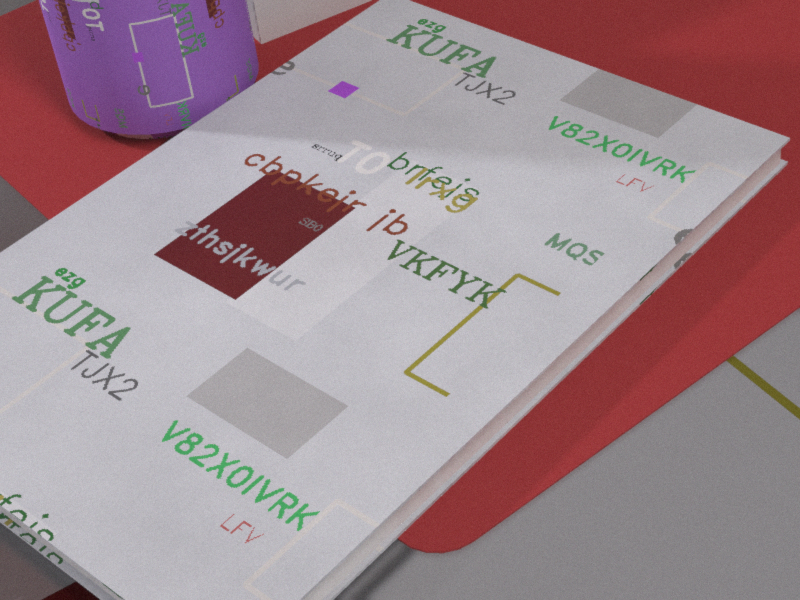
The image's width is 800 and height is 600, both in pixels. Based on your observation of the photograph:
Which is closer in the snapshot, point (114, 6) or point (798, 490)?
point (798, 490)

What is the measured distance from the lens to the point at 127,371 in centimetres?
39.7

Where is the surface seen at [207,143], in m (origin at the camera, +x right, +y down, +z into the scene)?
(-0.062, -0.050, 0.474)

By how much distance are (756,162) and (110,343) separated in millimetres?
195

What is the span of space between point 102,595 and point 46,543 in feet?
0.074

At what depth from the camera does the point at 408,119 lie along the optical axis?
1.551ft

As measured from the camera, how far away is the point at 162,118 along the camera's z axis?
484 mm

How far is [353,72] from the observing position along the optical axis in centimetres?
49.7

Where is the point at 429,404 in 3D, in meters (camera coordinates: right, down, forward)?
(0.008, 0.027, 0.377)

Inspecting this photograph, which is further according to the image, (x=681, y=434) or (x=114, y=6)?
(x=114, y=6)

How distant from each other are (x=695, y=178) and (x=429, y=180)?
7.9cm

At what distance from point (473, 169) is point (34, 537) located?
17.1 centimetres

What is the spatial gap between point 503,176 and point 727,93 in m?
0.090

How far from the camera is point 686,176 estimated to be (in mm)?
437

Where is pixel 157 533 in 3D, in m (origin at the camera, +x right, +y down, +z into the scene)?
(-0.058, 0.056, 0.354)

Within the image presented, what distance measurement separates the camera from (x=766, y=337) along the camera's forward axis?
1.306 ft

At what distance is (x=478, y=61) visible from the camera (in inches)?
19.46

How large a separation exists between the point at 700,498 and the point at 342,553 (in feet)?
0.289

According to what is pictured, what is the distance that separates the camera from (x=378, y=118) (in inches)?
18.70

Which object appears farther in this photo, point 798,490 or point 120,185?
point 120,185

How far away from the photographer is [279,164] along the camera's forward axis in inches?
18.17
